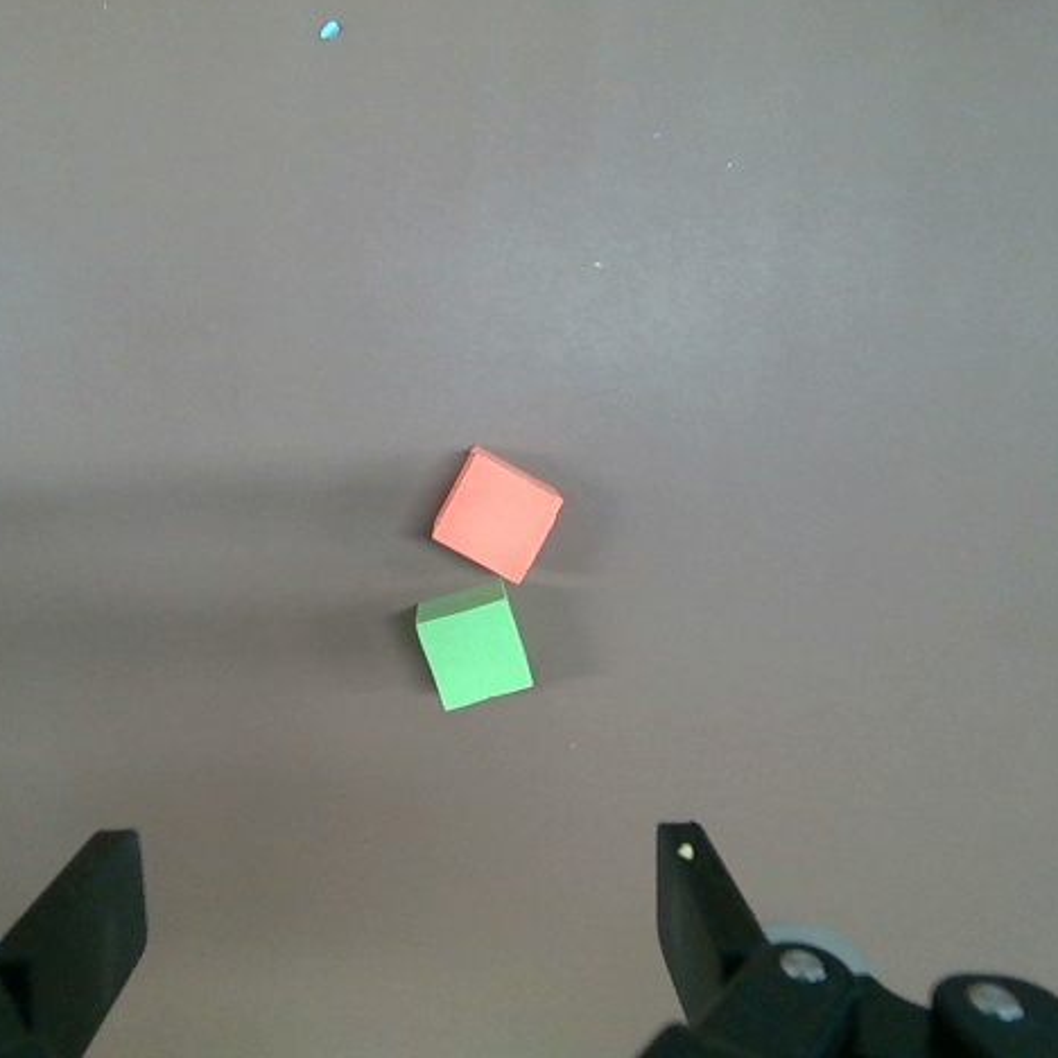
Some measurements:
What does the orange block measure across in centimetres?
approximately 6.3 centimetres
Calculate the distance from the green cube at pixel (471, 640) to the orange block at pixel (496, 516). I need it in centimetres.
approximately 7.9 centimetres
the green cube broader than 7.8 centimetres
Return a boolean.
false
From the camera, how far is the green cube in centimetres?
approximately 54.3 centimetres
